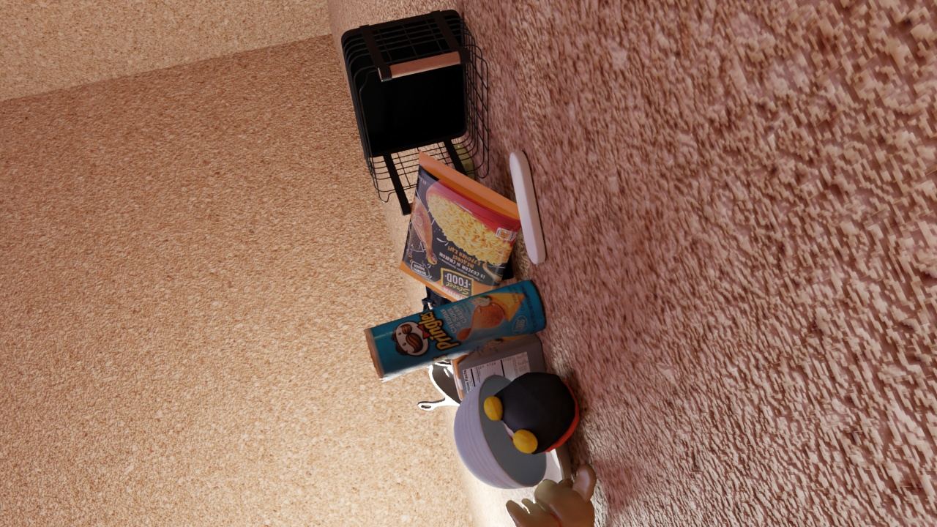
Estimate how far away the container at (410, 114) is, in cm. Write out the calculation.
Edge pixels: (367, 24), (408, 214)
Physical size parallel to the image plane ~ 26.1 cm
Size in pixels = sqrt((408 - 367)**2 + (214 - 24)**2) = 194 px
Focal length ~ 670 px
Depth = focal length * physical size / size in pixels = 670 * 26.1 / 194 = 90.1 cm
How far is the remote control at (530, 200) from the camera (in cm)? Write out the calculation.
Edge pixels: (516, 150), (538, 264)
Physical size parallel to the image plane ~ 13.7 cm
Size in pixels = sqrt((538 - 516)**2 + (264 - 150)**2) = 116 px
Depth = focal length * physical size / size in pixels = 670 * 13.7 / 116 = 79.1 cm
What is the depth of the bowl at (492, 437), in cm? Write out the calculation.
Edge pixels: (484, 380), (535, 485)
Physical size parallel to the image plane ~ 15.4 cm
Size in pixels = sqrt((535 - 484)**2 + (485 - 380)**2) = 117 px
Depth = focal length * physical size / size in pixels = 670 * 15.4 / 117 = 88.2 cm
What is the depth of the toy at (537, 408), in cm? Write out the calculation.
Edge pixels: (510, 382), (565, 441)
Physical size parallel to the image plane ~ 10.1 cm
Size in pixels = sqrt((565 - 510)**2 + (441 - 382)**2) = 81 px
Depth = focal length * physical size / size in pixels = 670 * 10.1 / 81 = 83.5 cm
